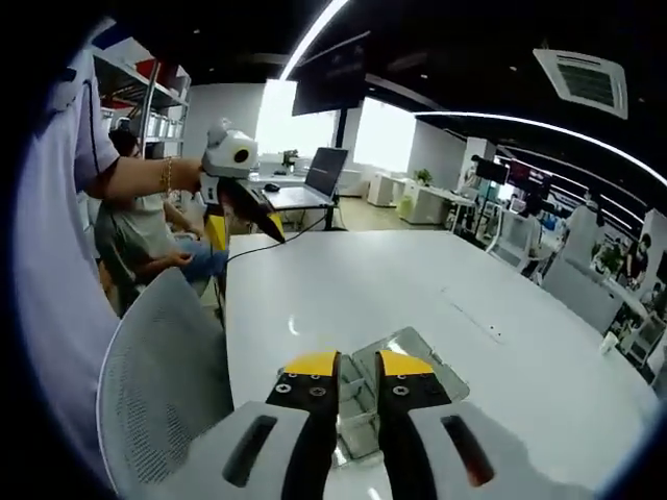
Q1. Judging by depth only, is point [273, 155] nearer to the viewer than point [324, 374]?
A1. nope

Q2. Estimate depth: point [294, 166]. In m, please.
A2. 2.86m

Q3. How far does point [294, 166] sit from point [413, 285]? In m, please.
A3. 2.77m

Q4. Which one is more distant from the lens: point [384, 75] or point [413, 285]?
A4. point [384, 75]

Q5. Find the distance between point [500, 134] and the camera. In m, please.
A5. 4.03m

Q6. In the actual world, point [324, 374] is how far from point [384, 148]? In m, please.
A6. 5.46m

Q7. Can you tell how far point [384, 148] is from the camera? In m, please.
A7. 4.81m

